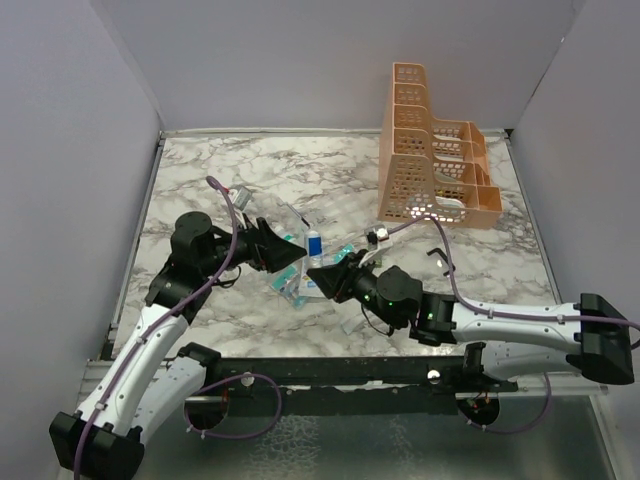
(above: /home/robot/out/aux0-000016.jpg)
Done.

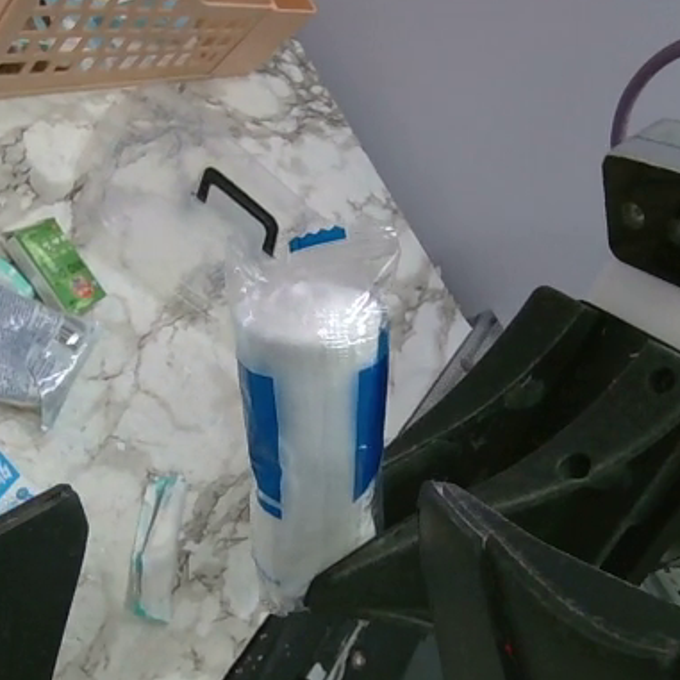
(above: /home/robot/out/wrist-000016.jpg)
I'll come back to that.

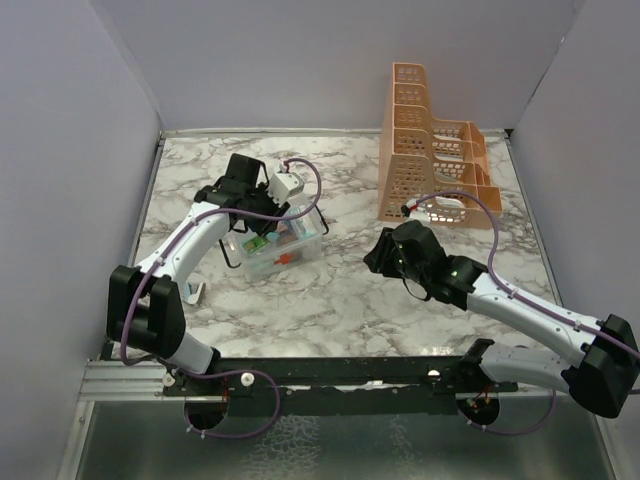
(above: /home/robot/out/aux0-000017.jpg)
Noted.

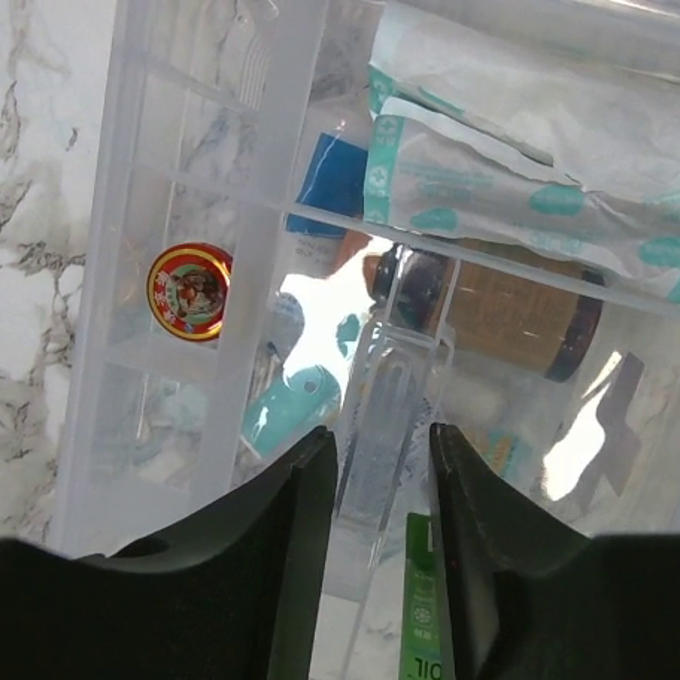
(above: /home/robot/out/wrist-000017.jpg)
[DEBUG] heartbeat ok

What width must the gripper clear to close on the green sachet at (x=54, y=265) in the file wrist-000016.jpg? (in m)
It measures about 0.034 m.
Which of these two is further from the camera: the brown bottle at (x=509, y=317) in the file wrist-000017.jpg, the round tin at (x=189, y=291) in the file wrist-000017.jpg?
The brown bottle is deeper.
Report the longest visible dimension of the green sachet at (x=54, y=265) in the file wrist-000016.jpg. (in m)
around 0.060 m
